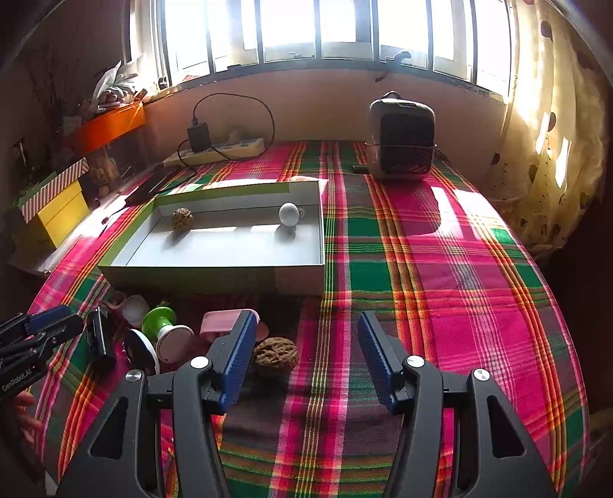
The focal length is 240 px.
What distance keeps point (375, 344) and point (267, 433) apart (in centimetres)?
9.4

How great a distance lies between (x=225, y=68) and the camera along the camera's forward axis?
1.456ft

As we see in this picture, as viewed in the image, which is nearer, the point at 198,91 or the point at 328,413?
the point at 328,413

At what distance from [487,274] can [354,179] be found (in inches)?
9.70

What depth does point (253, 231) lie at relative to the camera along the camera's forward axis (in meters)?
0.26

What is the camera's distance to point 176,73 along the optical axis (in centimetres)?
45.2

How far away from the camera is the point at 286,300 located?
192 mm

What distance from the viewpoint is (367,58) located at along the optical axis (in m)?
0.40

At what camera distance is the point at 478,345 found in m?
0.14

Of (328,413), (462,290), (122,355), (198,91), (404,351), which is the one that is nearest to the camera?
(404,351)

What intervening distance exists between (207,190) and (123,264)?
146mm

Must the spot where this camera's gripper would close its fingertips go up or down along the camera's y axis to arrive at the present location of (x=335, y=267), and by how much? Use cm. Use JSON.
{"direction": "up", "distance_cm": 2.7}

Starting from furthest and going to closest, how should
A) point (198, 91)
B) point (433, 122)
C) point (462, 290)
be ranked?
point (198, 91) > point (433, 122) > point (462, 290)

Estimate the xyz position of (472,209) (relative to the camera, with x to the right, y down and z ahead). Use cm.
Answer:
(25.7, -7.3, 29.1)

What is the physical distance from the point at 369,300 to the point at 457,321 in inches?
3.14

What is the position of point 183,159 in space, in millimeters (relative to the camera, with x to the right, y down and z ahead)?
(-288, -232, 475)

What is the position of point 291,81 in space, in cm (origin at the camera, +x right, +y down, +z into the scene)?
(-3.2, -42.2, 45.0)

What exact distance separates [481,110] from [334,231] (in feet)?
1.95

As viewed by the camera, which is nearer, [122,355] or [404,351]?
[404,351]

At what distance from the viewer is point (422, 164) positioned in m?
0.32

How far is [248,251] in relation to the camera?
0.789 ft

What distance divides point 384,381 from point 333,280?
0.445 ft

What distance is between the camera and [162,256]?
24.2 centimetres

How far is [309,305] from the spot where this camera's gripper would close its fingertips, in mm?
59

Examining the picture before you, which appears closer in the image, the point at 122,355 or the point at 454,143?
the point at 122,355

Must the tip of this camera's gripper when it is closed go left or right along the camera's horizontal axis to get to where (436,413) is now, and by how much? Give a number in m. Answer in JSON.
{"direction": "right", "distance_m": 0.037}

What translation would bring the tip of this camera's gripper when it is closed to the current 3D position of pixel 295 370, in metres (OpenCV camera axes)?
(-0.008, 0.041, 0.019)
